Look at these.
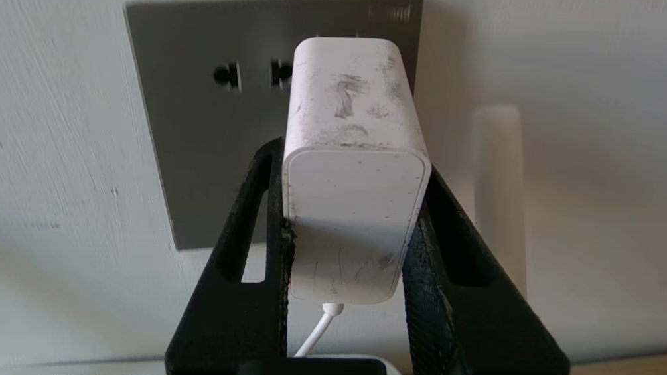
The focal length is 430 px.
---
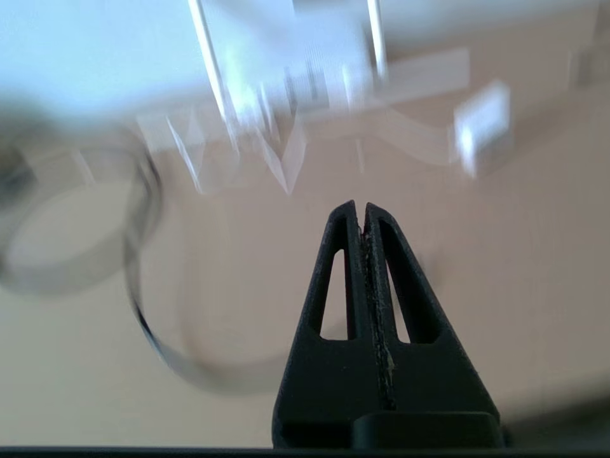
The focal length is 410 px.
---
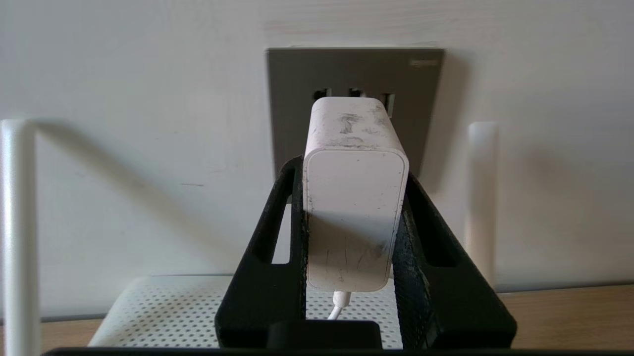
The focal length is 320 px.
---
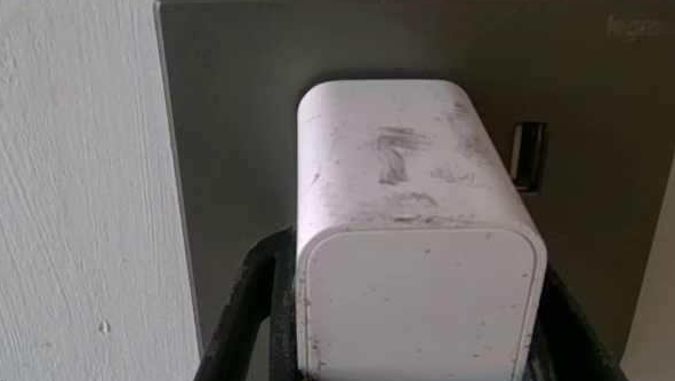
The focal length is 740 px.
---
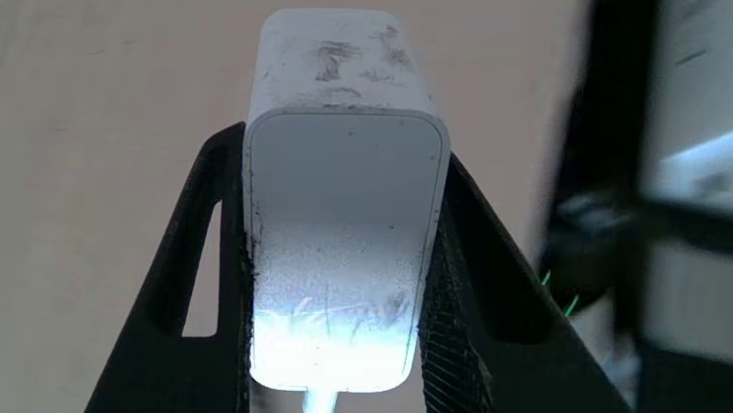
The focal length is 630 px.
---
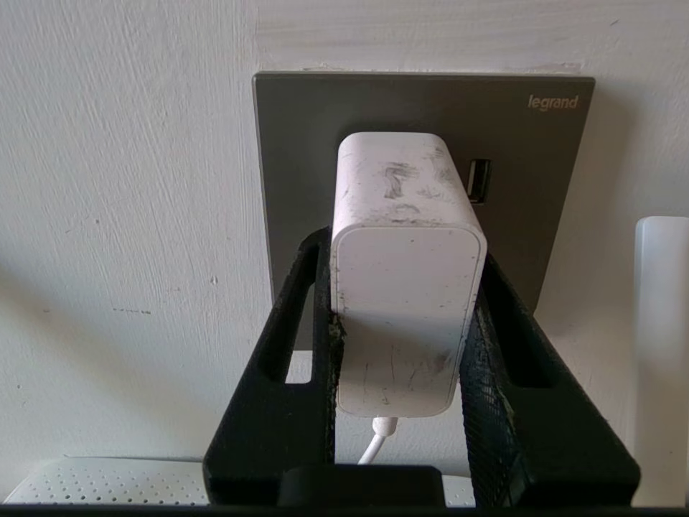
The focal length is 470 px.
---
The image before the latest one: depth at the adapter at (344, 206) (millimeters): 101
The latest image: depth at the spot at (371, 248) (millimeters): 92
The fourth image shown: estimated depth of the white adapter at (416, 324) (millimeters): 93
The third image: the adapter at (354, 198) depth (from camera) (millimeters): 96
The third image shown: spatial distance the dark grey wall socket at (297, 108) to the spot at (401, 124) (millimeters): 57
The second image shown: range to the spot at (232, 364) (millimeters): 359
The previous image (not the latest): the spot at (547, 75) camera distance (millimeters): 337
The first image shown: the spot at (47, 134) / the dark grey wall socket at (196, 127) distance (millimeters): 52
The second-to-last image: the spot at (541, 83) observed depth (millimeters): 336
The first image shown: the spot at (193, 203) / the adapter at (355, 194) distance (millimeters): 80
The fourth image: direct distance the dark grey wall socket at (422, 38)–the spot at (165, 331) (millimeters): 77
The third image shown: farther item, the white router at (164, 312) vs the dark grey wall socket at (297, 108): white router
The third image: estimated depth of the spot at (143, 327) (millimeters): 202
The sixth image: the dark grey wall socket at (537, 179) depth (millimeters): 129
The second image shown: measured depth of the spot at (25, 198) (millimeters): 558
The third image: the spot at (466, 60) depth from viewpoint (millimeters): 165
